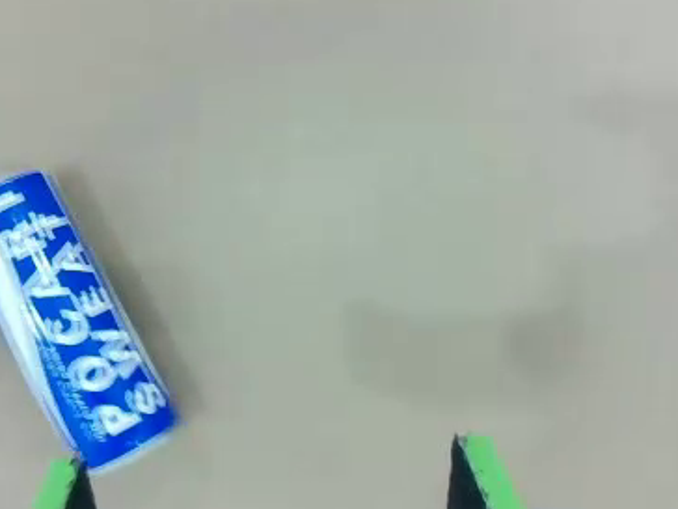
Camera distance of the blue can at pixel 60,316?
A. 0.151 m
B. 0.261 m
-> B.
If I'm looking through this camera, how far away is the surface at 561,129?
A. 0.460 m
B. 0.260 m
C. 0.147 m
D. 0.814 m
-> B.
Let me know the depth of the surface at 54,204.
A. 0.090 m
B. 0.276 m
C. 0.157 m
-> B.
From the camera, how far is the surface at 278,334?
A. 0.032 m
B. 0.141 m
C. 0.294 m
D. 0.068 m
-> C.
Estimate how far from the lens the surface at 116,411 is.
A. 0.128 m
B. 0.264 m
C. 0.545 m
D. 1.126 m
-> B.
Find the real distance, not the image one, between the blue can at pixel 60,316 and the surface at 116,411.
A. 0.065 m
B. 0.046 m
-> B.
